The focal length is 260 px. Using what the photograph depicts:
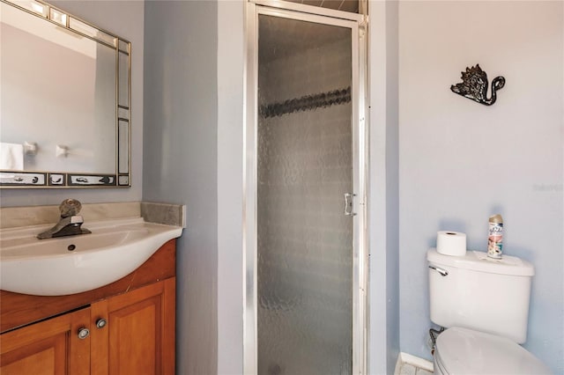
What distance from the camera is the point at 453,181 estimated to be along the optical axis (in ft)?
4.71

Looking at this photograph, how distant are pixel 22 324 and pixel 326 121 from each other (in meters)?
1.32

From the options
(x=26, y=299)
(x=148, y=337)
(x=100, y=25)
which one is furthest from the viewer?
(x=100, y=25)

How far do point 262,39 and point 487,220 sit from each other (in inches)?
57.6

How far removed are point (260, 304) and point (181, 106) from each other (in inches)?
38.6

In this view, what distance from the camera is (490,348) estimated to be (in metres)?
1.04

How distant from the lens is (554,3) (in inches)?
48.2

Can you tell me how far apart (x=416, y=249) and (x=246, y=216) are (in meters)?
1.08

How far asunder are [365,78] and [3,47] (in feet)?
4.94

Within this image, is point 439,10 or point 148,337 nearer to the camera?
point 148,337

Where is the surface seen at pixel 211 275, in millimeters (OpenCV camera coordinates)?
(-302, 377, 1088)

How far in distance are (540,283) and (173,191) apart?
1852 millimetres

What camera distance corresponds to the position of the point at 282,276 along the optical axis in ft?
3.98

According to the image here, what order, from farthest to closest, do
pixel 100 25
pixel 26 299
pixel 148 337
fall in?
pixel 100 25 > pixel 148 337 > pixel 26 299

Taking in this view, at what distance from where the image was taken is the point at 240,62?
1079 millimetres

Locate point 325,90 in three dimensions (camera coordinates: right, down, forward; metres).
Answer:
(0.21, -0.48, 1.25)

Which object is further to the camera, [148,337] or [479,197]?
[479,197]

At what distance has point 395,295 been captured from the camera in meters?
1.49

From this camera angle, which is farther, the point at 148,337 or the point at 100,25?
the point at 100,25

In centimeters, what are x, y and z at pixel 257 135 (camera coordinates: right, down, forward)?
(-11, -23, 112)

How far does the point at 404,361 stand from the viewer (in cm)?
156

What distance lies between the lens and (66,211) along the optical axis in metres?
1.04

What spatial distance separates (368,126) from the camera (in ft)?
4.18
